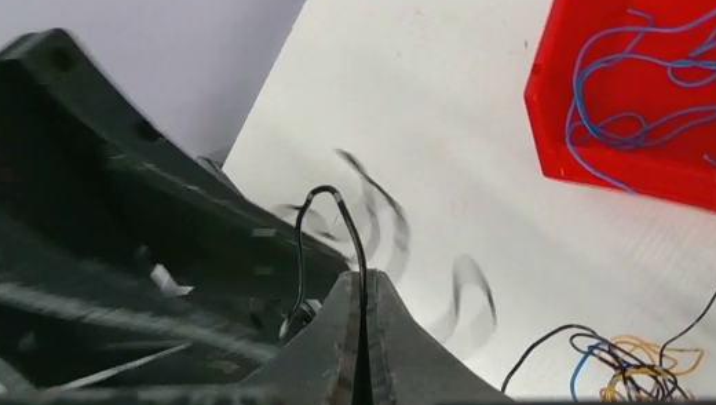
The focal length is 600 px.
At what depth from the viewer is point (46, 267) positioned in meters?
0.152

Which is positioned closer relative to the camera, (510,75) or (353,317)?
(353,317)

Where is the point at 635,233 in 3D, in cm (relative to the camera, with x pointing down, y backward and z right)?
(2.0, -36.9, 17.5)

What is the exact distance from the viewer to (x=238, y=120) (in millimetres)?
762

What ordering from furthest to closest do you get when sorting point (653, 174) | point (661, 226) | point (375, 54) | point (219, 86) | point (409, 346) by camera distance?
1. point (219, 86)
2. point (375, 54)
3. point (661, 226)
4. point (653, 174)
5. point (409, 346)

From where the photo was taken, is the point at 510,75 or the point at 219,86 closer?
the point at 510,75

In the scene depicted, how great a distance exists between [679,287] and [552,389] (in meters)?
0.104

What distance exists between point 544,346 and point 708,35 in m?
0.220

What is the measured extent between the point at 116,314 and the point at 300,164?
462mm

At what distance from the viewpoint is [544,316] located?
0.400m

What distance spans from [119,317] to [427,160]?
0.369 metres

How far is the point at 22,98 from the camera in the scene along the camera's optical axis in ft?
0.583

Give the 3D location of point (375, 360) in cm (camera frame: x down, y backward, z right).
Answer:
(2.4, -8.9, 0.3)

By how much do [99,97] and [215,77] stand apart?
0.552 meters

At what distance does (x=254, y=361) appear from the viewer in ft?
0.534

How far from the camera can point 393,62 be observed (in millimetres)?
548

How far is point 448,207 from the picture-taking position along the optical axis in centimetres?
47.4

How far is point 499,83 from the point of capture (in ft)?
1.514

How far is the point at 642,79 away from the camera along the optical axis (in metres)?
0.379

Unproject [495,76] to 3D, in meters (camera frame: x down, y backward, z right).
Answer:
(-0.099, -0.466, 0.108)

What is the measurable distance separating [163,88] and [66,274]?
1.891 ft

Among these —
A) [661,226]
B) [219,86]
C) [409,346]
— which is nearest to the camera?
[409,346]
